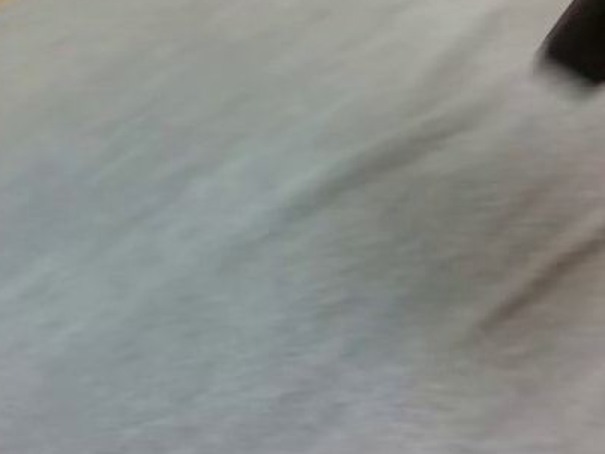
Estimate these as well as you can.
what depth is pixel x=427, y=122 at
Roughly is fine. roughly 0.48 meters
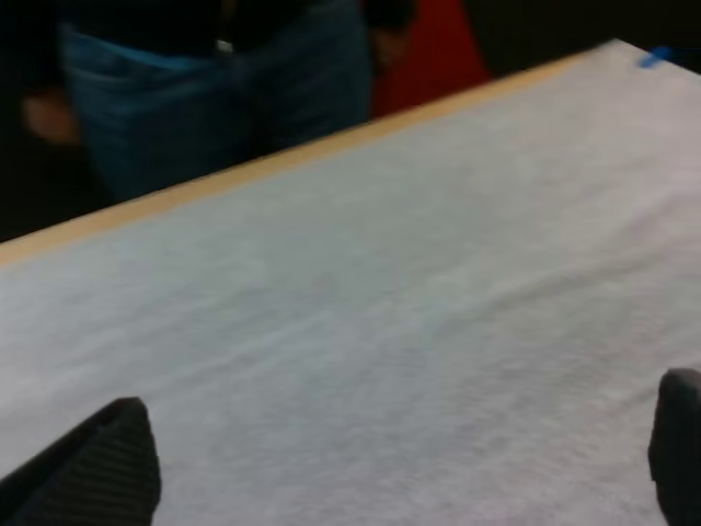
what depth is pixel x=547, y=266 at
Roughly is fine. roughly 0.50 meters
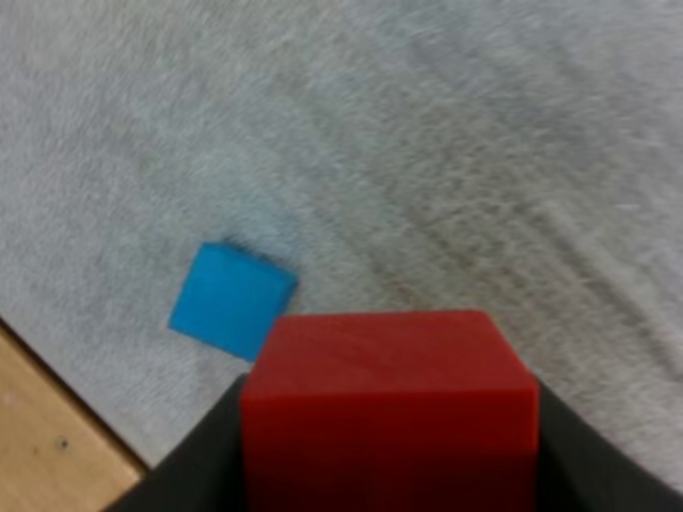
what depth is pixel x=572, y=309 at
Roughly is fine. roughly 0.31 meters
